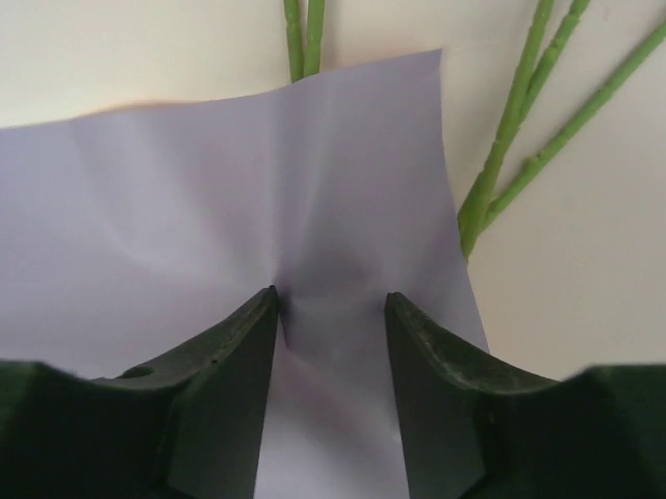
[request] Along the viewing direction, how far away is the surface at (278, 292)? I need it in centimetres.
[reply] 14.7
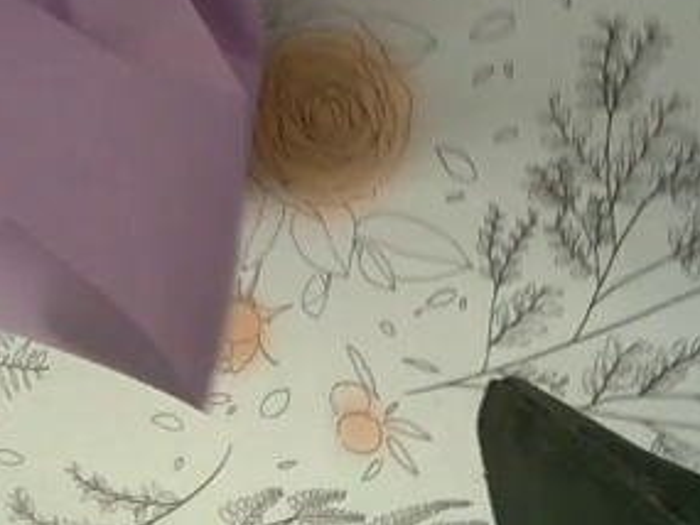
[request] Along the viewing direction, how far away is the surface at (507, 266)? I need it in centimetres.
[reply] 20.3
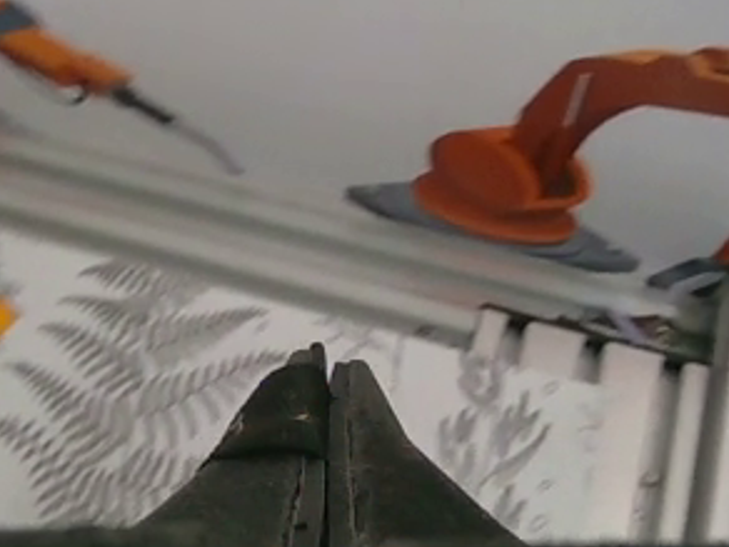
[request] Along the viewing direction, how far away is the surface at (657, 420)? I need it in centimetres.
[reply] 35.2
